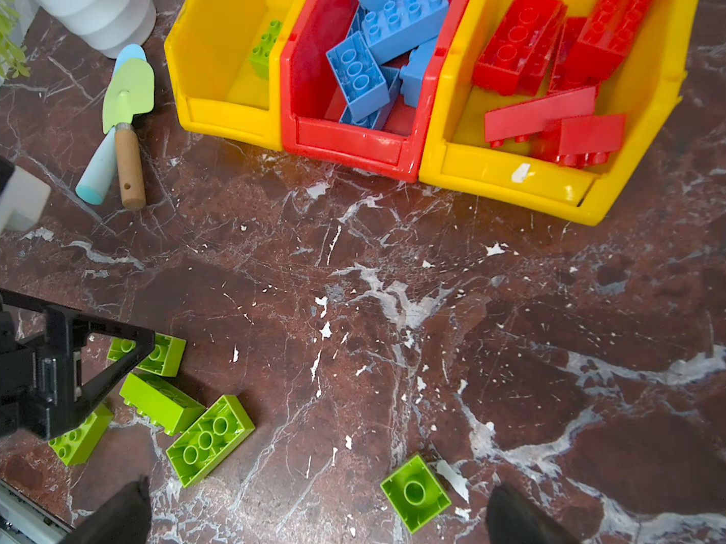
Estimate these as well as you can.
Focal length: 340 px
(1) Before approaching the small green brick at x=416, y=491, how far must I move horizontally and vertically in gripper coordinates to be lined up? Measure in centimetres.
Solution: Go 6.9 cm to the right and 11.6 cm down.
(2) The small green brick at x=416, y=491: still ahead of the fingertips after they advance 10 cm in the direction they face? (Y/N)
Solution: N
